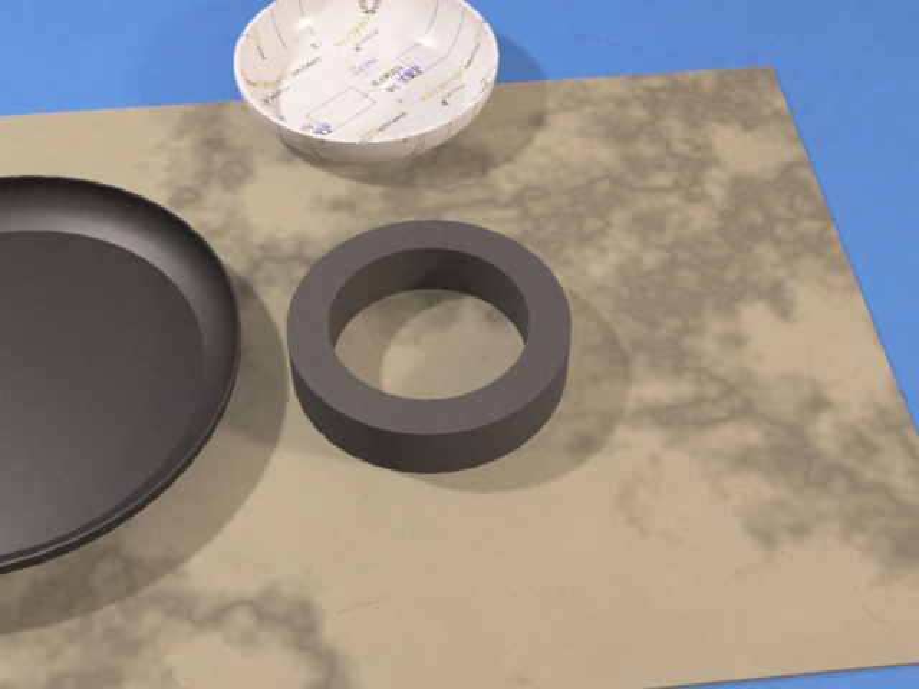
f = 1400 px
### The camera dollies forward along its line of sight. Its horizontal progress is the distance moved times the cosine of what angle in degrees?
50 deg

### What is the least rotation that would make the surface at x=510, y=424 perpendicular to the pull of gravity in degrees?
89 deg

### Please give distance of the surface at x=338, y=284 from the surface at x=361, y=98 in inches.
5.4 inches

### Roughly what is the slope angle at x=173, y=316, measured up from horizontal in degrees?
0 deg

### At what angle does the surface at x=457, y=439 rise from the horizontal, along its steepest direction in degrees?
89 deg

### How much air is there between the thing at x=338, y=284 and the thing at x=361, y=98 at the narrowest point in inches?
1.9 inches

